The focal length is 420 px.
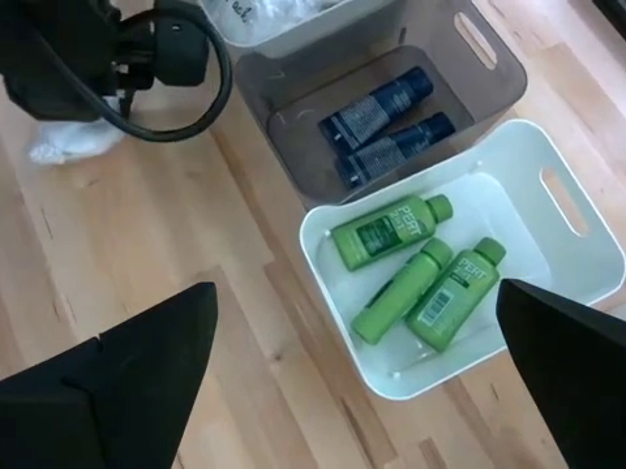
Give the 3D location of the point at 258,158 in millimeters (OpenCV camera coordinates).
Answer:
(-49, -70, 393)

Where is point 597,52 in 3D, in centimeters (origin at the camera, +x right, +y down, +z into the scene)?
(28.0, -17.9, 40.4)

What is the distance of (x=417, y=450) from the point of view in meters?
0.328

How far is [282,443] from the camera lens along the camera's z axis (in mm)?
334

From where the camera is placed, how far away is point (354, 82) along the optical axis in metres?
0.405

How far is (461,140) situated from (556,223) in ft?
0.329

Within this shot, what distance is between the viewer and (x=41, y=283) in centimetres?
37.3

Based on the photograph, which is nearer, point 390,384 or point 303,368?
point 390,384

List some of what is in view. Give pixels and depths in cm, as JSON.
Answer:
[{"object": "white tray", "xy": [590, 241], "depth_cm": 29.7}]

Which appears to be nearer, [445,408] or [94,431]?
[94,431]

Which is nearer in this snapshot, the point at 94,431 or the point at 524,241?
the point at 94,431

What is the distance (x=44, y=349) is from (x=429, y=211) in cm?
33.8

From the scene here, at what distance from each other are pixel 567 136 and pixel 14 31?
42.1 cm

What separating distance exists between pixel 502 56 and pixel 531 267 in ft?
0.569

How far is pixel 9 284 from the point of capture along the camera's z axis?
374 mm

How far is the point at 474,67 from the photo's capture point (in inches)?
14.14

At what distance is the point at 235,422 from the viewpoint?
13.36 inches

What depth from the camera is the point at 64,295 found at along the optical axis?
370 mm
